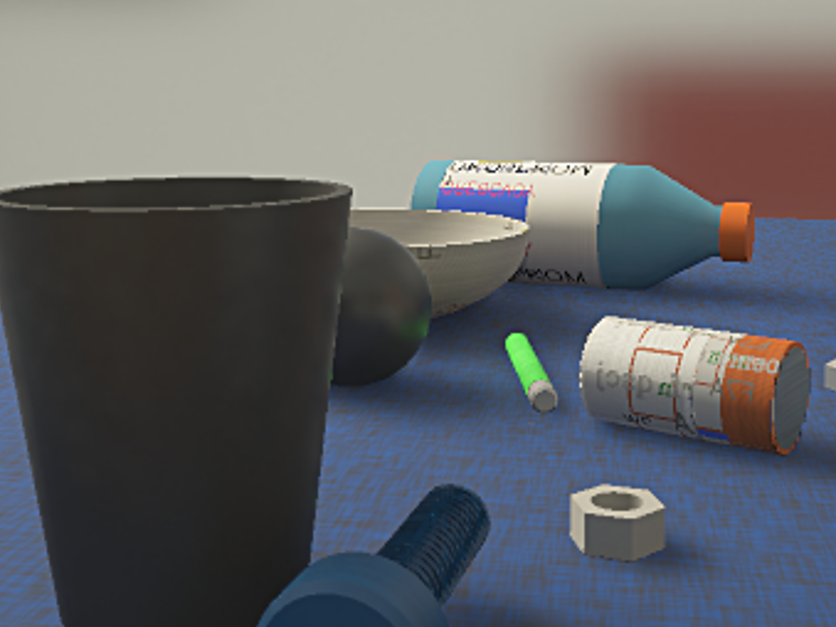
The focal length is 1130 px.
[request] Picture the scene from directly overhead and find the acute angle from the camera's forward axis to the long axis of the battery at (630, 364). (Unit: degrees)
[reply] 53
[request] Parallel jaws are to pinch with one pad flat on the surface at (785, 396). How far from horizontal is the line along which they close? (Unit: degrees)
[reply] 1
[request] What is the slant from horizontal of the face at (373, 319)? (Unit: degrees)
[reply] 89
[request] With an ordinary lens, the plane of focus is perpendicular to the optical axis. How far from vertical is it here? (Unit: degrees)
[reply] 11
